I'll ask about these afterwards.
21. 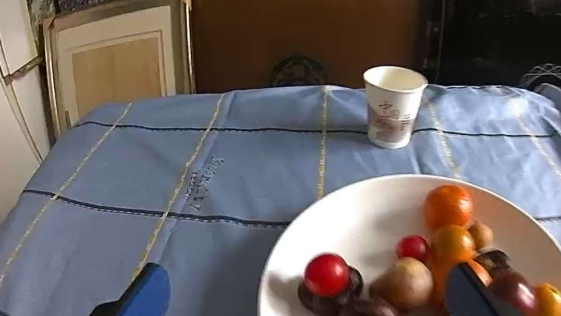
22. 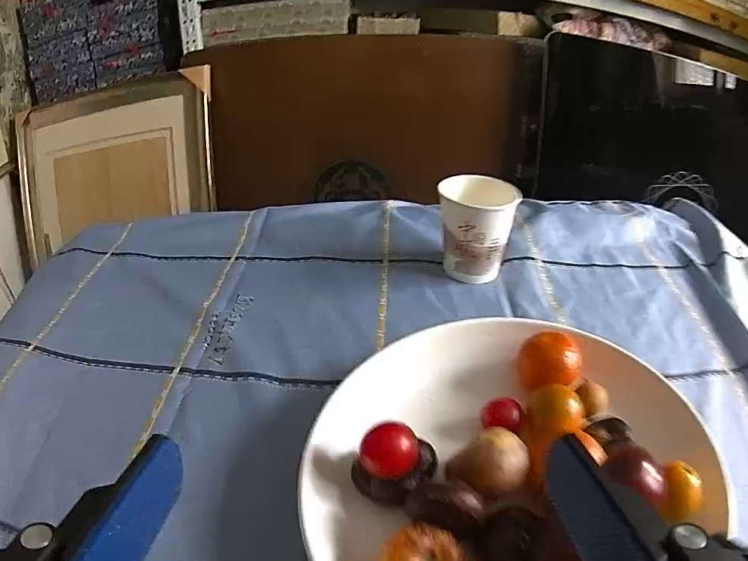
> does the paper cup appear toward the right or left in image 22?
Right.
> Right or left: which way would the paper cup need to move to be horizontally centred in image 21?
Left.
